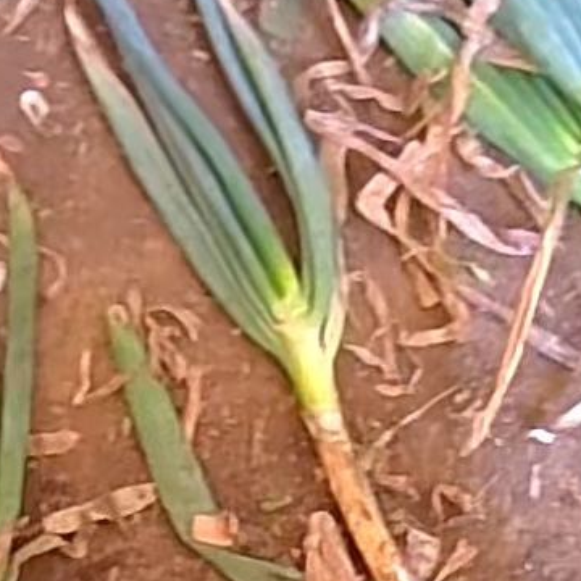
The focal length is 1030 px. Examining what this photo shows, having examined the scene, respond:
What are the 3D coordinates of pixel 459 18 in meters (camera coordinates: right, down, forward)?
(0.114, -0.181, 0.719)

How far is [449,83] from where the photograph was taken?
72.5 cm

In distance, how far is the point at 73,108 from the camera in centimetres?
75.7

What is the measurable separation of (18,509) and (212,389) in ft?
0.477

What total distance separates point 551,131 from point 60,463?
396 mm

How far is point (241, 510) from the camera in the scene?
2.116 ft

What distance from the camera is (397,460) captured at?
25.83 inches

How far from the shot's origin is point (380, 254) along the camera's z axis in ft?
2.315

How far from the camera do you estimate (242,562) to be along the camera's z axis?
632mm

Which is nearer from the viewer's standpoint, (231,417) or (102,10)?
(231,417)

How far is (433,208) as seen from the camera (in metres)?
0.705

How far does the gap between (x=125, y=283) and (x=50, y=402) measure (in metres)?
0.095

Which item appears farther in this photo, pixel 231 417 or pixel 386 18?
pixel 386 18

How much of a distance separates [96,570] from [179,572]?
54 millimetres

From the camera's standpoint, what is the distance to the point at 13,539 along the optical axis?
2.014 ft

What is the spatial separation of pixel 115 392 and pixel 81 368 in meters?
0.027

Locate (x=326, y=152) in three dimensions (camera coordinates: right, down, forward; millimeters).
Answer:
(25, -93, 722)

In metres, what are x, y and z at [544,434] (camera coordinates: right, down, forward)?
(0.165, 0.093, 0.660)

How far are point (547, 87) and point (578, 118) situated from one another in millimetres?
29

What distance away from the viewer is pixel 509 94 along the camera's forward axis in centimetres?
71.7
